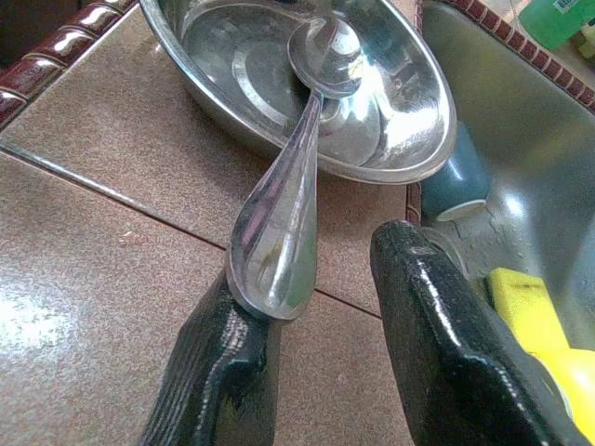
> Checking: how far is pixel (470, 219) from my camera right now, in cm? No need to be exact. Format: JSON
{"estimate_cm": 45}
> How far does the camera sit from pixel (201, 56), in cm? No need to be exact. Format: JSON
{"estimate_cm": 15}
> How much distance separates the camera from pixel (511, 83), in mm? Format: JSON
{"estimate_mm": 408}
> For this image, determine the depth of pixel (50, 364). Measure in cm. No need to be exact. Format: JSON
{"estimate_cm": 9}
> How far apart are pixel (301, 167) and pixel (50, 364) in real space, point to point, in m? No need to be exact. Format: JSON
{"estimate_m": 0.08}
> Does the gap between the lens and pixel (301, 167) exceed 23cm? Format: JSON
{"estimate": false}
